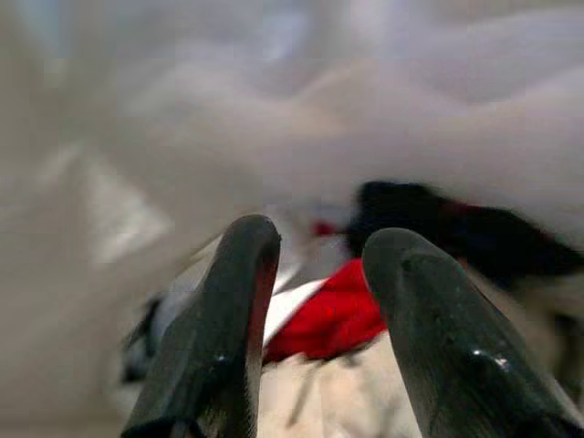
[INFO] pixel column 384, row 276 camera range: 8.3 cm.
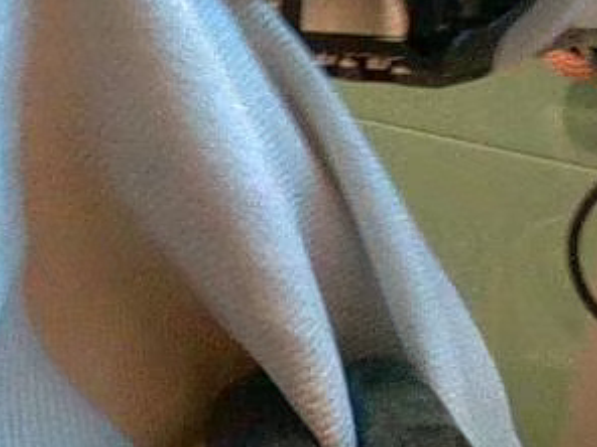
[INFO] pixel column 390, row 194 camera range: 8.6 cm.
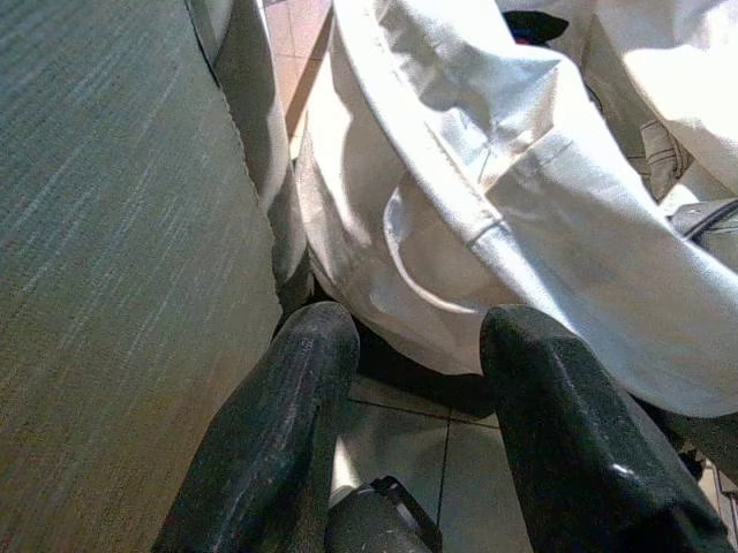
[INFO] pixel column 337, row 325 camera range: 9.0 cm.
